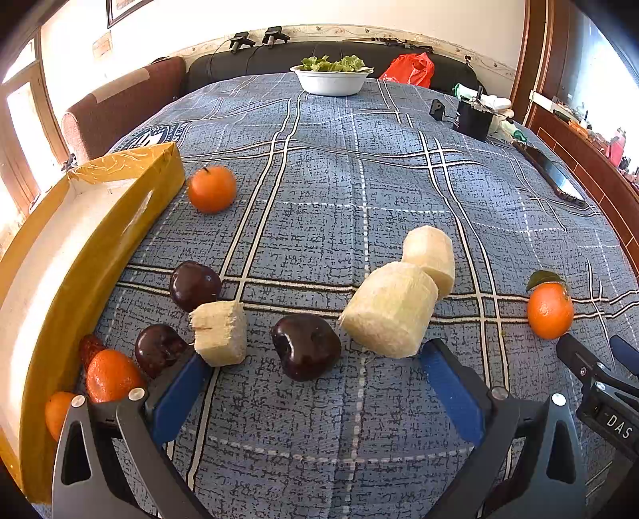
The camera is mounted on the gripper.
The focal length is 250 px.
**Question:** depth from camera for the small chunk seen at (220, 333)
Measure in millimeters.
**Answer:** 92 mm.

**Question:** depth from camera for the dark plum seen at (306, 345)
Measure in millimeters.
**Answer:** 95 mm.

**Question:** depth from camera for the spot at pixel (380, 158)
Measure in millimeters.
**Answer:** 218 mm.

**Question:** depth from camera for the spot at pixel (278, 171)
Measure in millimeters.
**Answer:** 201 mm.

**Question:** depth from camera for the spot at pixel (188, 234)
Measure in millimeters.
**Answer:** 158 mm.

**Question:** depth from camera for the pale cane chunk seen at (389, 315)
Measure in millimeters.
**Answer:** 92 mm.

